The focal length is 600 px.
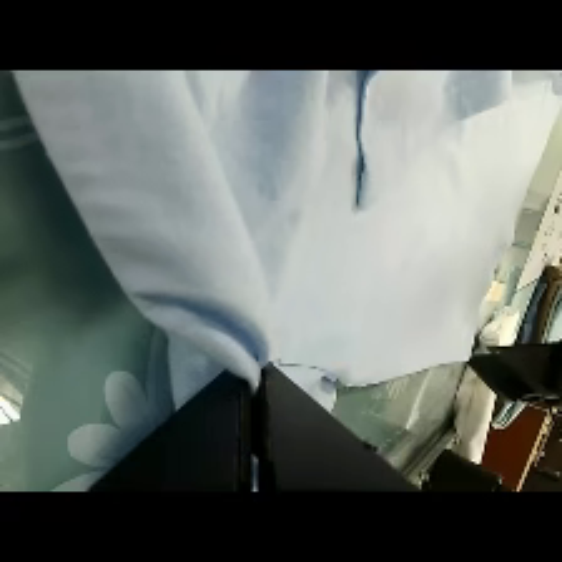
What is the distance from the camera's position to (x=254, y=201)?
0.671 ft

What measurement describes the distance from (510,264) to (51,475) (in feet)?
2.37

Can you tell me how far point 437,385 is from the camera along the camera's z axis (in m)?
0.64

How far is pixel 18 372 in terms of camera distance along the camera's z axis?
0.16m

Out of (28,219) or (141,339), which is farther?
(141,339)

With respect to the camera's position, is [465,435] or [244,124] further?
[465,435]

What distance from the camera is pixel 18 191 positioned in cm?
13.8

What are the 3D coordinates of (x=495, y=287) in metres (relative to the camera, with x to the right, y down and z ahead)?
(0.287, -0.004, 0.740)

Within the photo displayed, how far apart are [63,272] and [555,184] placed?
0.86 m

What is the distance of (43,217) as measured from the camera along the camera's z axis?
0.480 feet

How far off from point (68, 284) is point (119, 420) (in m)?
0.06

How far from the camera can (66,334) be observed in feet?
0.55

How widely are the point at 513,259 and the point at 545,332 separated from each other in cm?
56.0

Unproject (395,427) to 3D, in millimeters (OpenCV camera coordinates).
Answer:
(120, 124, 543)

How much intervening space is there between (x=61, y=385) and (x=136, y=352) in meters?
0.03

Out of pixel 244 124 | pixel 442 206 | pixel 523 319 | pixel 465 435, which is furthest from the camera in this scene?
pixel 523 319

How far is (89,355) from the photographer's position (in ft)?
0.58

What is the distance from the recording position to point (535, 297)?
1.22m

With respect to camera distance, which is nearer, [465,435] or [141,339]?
[141,339]

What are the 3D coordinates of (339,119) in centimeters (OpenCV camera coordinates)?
(3.0, -6.7, 23.5)

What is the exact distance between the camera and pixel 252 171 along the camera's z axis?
197 mm

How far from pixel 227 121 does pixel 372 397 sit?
1.013ft

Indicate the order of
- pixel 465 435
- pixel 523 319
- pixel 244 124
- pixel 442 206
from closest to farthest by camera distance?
pixel 244 124, pixel 442 206, pixel 465 435, pixel 523 319
